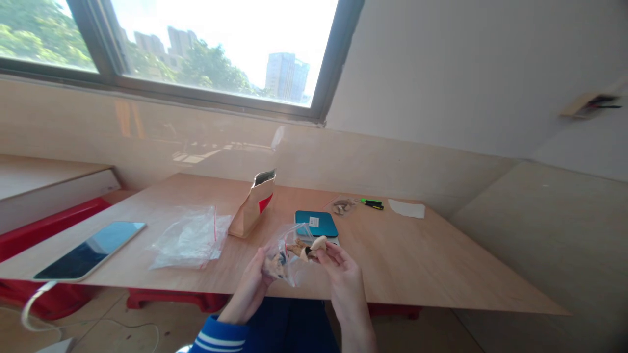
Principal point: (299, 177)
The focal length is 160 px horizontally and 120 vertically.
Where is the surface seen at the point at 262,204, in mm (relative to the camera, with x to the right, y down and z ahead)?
(-104, 100, 437)

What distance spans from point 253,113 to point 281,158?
0.933 ft

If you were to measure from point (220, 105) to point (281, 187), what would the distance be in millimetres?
503

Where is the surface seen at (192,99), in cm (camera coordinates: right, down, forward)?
(-38.2, -37.1, 55.8)

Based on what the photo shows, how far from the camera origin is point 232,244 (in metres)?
0.416

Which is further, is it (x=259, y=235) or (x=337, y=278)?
(x=259, y=235)

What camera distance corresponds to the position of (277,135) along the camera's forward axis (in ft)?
4.451

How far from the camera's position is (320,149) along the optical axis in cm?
70.2

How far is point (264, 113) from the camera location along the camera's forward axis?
0.585m

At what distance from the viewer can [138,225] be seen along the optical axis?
1.351 ft

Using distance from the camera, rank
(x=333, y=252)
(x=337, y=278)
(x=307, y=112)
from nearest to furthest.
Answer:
(x=337, y=278) → (x=333, y=252) → (x=307, y=112)

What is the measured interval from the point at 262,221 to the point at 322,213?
210mm

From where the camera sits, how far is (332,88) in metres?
0.535

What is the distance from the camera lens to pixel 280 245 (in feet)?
0.928

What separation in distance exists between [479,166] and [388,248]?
669 millimetres

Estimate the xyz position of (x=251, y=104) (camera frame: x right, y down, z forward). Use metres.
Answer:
(-0.176, -0.351, 0.567)

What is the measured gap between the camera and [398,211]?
689mm

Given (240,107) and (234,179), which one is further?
(234,179)

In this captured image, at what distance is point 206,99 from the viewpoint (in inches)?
21.89

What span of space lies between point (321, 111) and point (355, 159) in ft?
0.971

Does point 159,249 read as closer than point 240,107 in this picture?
Yes

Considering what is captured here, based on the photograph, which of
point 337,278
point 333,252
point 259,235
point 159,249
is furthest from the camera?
point 259,235

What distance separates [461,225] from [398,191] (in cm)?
48.5
